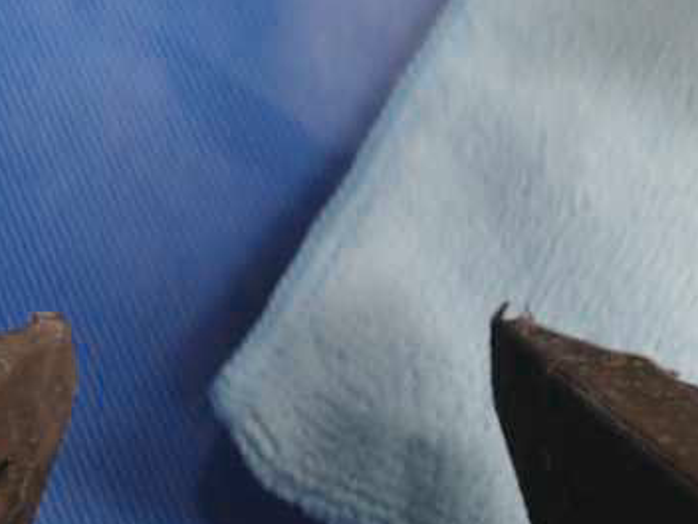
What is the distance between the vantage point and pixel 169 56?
0.20 metres

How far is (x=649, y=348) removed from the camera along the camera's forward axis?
7.22 inches

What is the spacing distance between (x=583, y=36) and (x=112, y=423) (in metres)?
0.10

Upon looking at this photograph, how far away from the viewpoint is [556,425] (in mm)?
129

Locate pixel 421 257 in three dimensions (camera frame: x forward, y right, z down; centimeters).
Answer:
(18.8, 1.1, -0.1)

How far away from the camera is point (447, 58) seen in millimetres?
203

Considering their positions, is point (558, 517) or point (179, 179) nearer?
point (558, 517)

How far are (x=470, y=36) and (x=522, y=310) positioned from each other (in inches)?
1.89

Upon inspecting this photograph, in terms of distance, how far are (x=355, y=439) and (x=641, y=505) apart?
0.07 m

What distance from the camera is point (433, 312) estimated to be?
184 millimetres

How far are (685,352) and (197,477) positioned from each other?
7.2 centimetres

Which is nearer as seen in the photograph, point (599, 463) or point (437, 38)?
point (599, 463)

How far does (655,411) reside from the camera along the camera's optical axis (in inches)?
4.36

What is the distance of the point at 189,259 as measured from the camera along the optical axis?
18.6 cm

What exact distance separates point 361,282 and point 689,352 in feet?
0.16

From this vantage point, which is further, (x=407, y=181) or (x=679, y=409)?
(x=407, y=181)

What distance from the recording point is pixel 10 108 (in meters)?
0.20

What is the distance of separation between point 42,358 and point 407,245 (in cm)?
6.8

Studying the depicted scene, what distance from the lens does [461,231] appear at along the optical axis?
0.19 meters

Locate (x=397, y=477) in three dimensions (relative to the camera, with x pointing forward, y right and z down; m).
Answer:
(0.173, 0.007, 0.029)

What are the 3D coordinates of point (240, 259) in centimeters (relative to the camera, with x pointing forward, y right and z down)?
(18.7, -1.6, 0.0)
